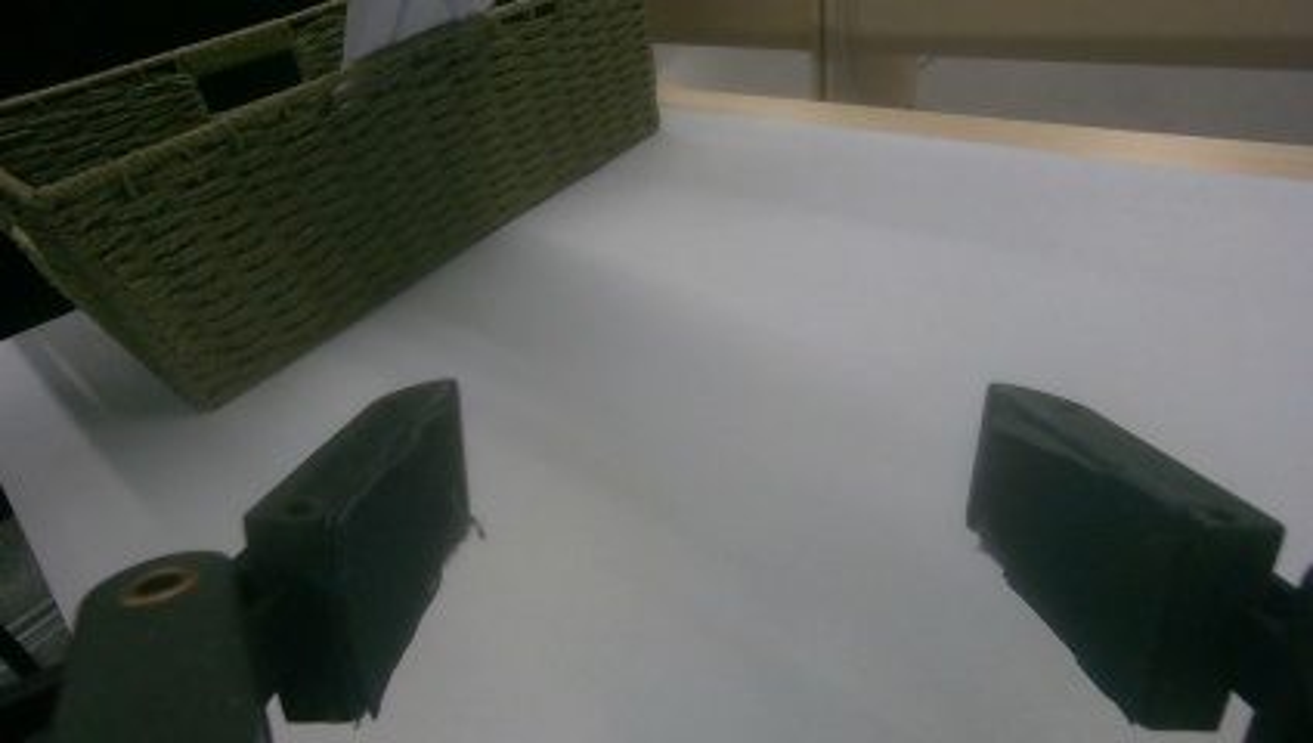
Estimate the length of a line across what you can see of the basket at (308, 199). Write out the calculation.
Actual span: about 38.2 cm
Edges: (43, 272), (654, 88)
Span in pixels = sqrt((654 - 43)^2 + (272 - 88)^2) = 638 px
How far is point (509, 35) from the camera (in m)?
0.40
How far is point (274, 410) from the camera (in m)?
0.33
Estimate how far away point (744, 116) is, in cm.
52.9
